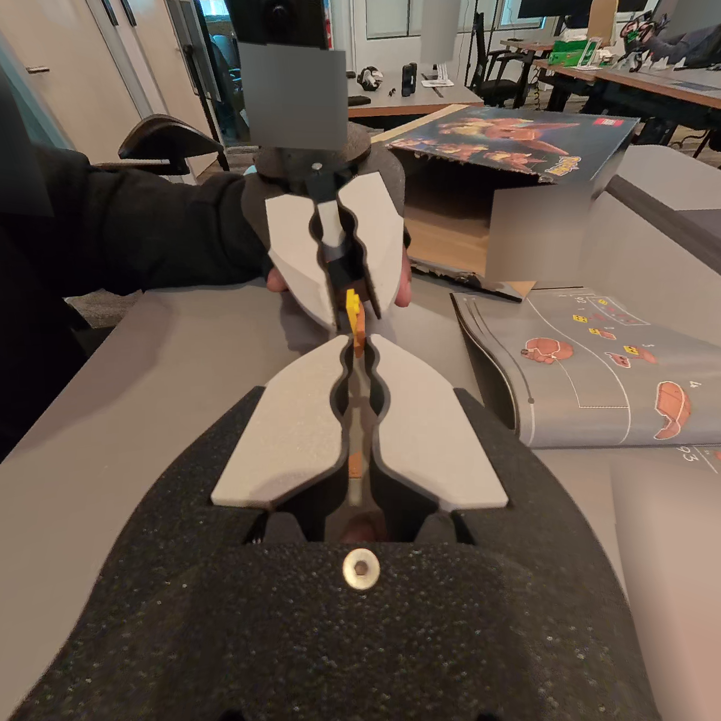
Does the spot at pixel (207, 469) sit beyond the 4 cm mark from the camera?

Yes.

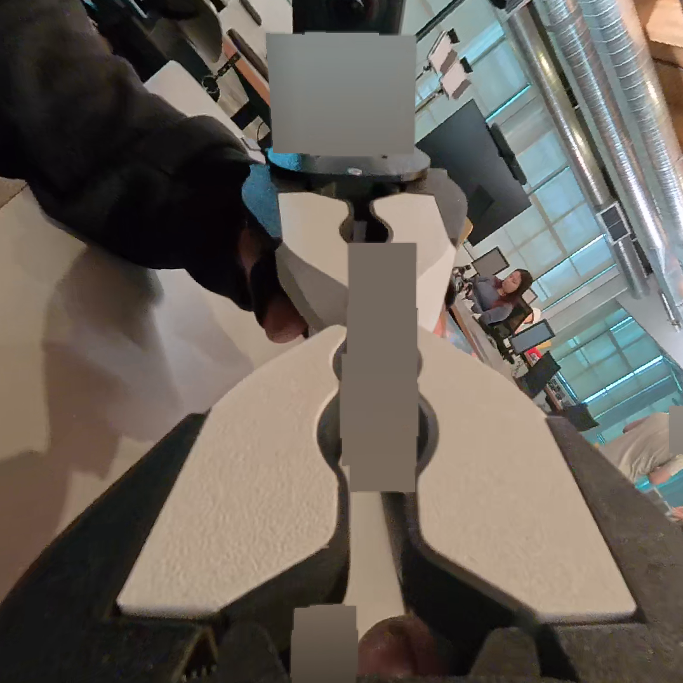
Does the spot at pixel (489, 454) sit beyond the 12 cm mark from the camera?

No.

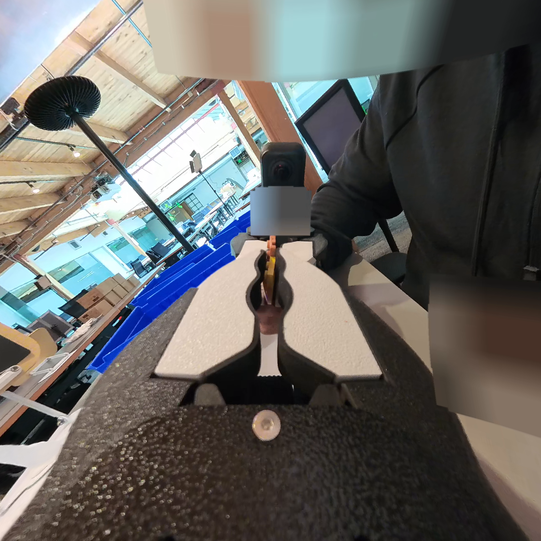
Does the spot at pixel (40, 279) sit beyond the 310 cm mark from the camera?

Yes.

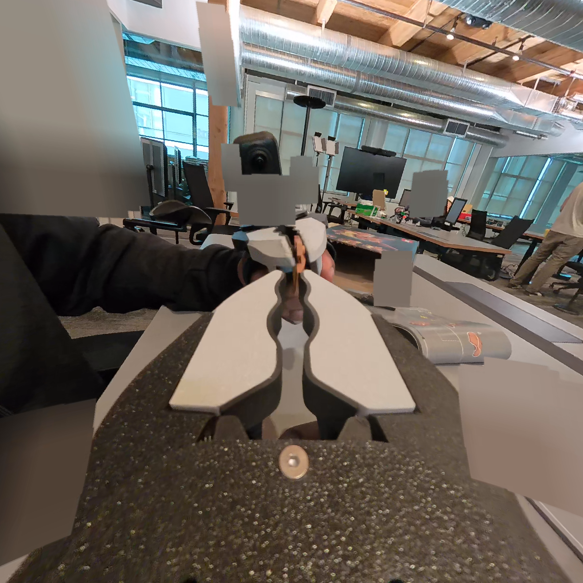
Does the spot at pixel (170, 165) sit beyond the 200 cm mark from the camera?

Yes.

